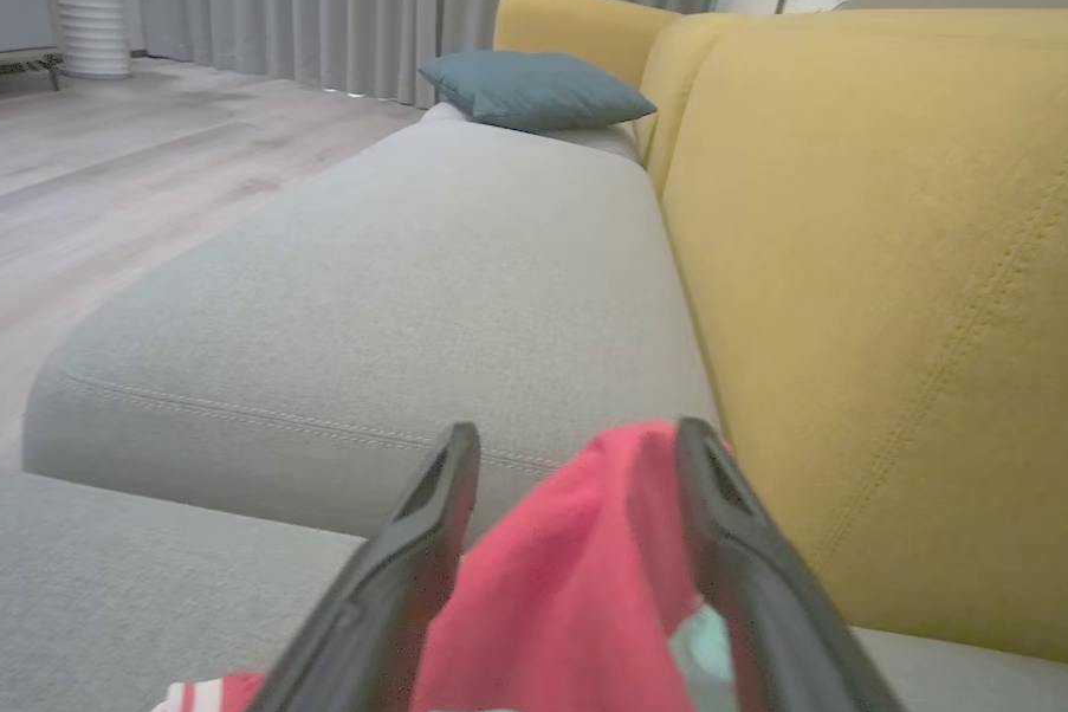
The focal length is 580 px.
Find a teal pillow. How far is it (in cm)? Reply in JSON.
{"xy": [534, 92], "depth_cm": 135.6}
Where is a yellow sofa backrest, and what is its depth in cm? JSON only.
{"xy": [996, 195], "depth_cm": 29.4}
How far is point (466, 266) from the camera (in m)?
0.60
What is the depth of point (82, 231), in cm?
131.0
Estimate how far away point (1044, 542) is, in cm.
34.9
